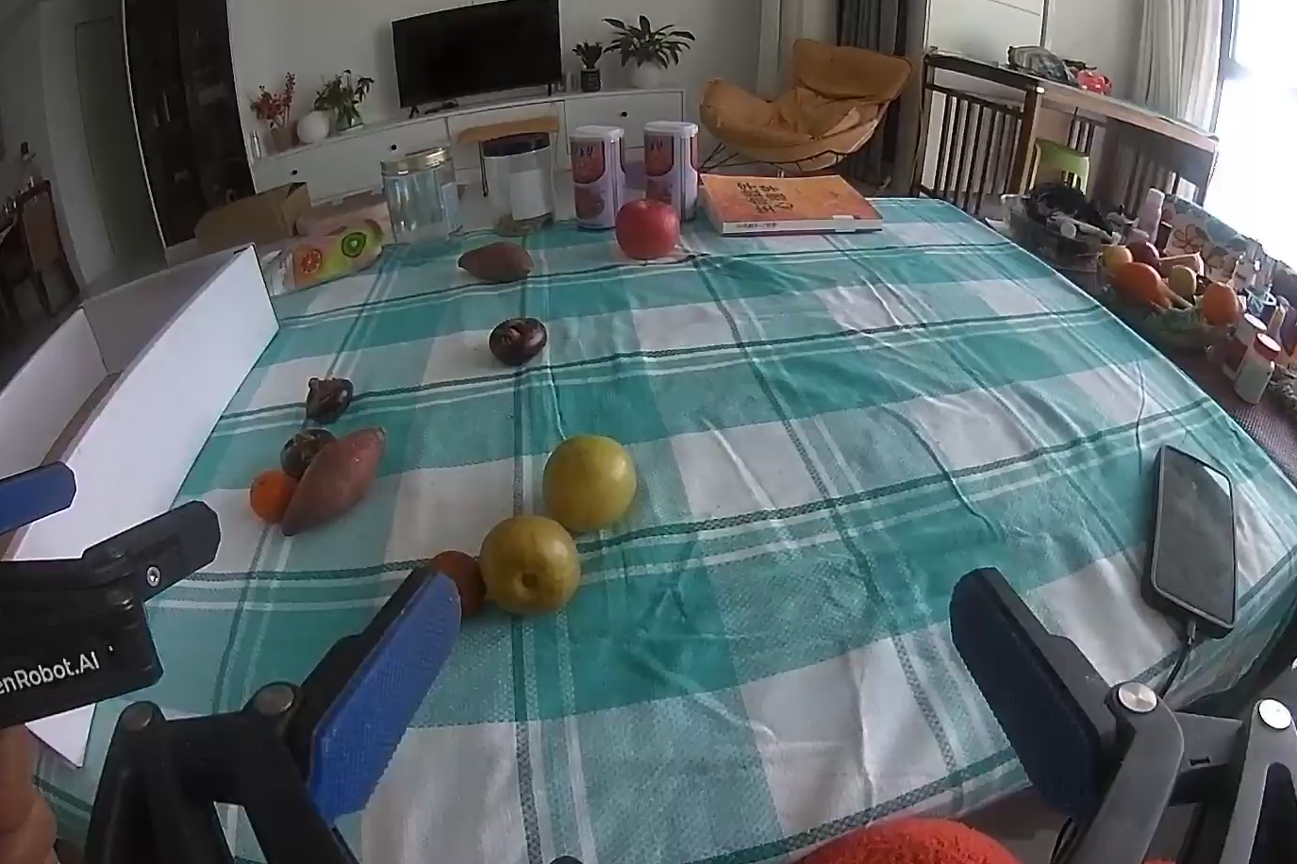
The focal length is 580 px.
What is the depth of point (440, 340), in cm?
46.1
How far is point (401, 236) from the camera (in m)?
0.618
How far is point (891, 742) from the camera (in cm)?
20.8
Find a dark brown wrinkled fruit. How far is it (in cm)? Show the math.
Pixel: (517, 340)
Edge pixels: (494, 355), (541, 324)
Apparent span = √((541 − 494)² + (355 − 324)²) = 56 px
Real span ≈ 4.4 cm
Depth = focal length × real span / apparent span = 580 × 4.4 / 56 = 45.6 cm
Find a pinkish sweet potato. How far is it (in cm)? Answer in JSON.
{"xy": [344, 469], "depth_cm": 29.6}
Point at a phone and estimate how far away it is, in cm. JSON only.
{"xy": [1193, 532], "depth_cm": 27.2}
